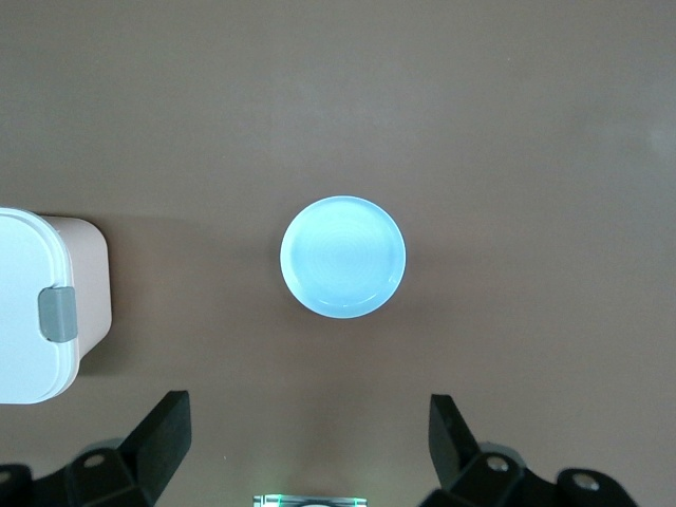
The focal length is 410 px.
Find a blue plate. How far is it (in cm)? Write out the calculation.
Location: (343, 250)
Edge pixels: (280, 257), (405, 257)
Size in the image = 405 − 280 = 125 px
Actual size ≈ 18.3 cm
Distance from the camera = focal length × actual size ÷ size in the image = 410 × 18.3 ÷ 125 = 60.0 cm
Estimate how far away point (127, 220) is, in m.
0.60
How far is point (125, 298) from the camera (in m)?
0.63
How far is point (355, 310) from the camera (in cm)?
61.9
